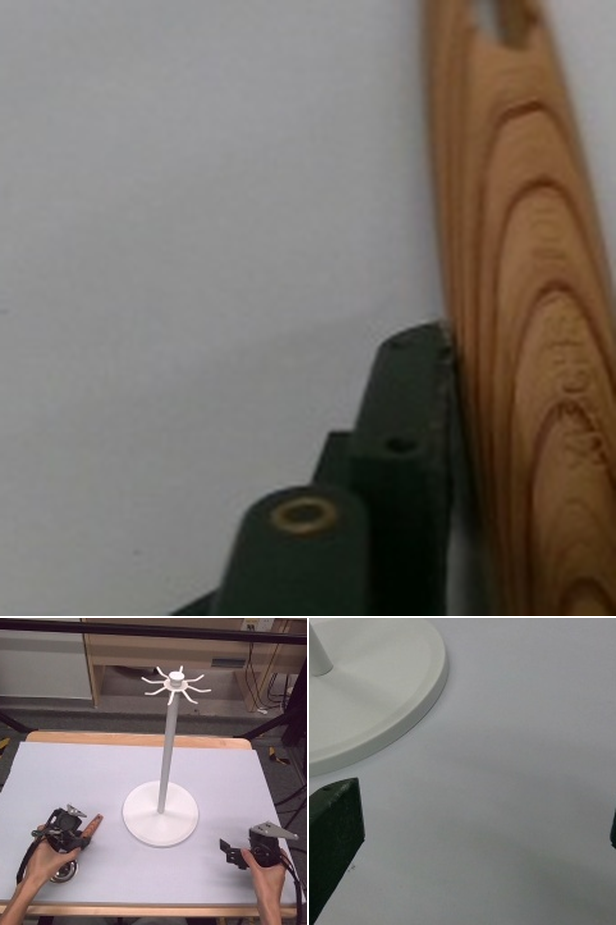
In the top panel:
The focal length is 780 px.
Operator: The handle seen at (549, 438) — depth?
Robot: Roughly 0.081m
Operator: Find the depth of the spot at (164, 473).
Robot: Roughly 0.116m
Operator: Compare the depth of the spot at (290, 559) and the spot at (16, 531). Which is farther?
Robot: The spot at (16, 531)
Operator: Could you tell me how far apart the spot at (164, 473) and the handle seen at (549, 438) really are?
Robot: Roughly 0.058m
Operator: Using depth, how far is the spot at (246, 243) from the spot at (16, 531)?
Robot: Roughly 0.052m
Operator: Depth of the spot at (246, 243) from the viewer?
Robot: Roughly 0.122m
